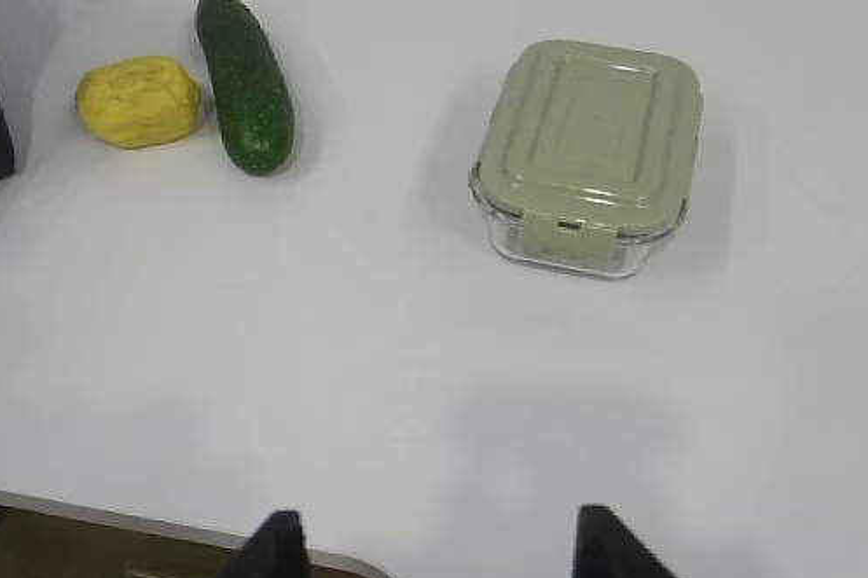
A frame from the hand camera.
If the lumpy yellow lemon must leave the photo by the nearest side, which way does it travel, left or right?
Left
If this photo were printed on thin paper and viewed from the front, which side would the lunch box @ (587, 156) be on, right or left?
Right
